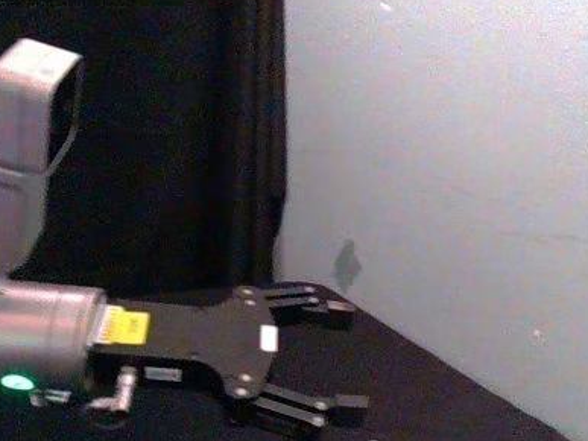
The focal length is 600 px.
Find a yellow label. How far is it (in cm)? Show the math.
Pixel: (122, 327)
Edge pixels: (103, 323), (146, 332)
Apparent span = sqrt((146 - 103)^2 + (332 - 323)^2) = 44 px
Actual span: about 2.4 cm
Depth = focal length * actual span / apparent span = 600 * 2.4 / 44 = 32.7 cm
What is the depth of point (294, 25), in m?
0.891
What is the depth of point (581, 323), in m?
0.500
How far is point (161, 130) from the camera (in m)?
0.903
